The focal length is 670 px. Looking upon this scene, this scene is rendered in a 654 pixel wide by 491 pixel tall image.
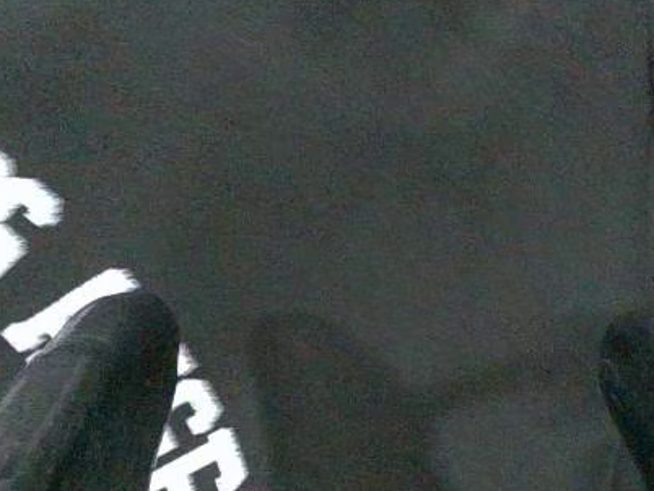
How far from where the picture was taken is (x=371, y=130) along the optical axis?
0.15m

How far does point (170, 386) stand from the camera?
102 mm

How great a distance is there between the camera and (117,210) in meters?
0.14

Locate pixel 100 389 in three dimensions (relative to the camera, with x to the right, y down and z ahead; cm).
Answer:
(-2.4, 1.6, 7.0)

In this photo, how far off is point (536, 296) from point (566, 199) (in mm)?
25

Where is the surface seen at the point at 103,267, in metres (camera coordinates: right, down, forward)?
(-0.048, 0.005, 0.142)

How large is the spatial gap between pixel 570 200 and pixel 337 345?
0.07 meters

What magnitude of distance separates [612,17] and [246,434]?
148 millimetres

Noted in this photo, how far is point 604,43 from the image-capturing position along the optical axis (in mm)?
174

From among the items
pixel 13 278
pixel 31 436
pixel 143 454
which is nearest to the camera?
pixel 31 436

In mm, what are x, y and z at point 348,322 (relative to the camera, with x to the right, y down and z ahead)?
(5, 18, 149)

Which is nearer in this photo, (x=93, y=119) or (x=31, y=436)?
(x=31, y=436)

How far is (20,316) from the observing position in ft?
0.47

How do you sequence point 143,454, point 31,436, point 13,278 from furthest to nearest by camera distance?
point 13,278, point 143,454, point 31,436

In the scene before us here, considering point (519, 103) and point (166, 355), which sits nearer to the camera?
point (166, 355)

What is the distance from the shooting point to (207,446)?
5.69 inches

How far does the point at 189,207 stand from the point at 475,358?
7.5 cm

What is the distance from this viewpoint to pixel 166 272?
142mm

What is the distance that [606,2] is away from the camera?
0.602 ft

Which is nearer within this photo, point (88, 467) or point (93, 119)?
point (88, 467)

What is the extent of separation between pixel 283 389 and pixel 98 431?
80 millimetres

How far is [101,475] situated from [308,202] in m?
0.09

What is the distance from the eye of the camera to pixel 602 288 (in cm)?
15.3
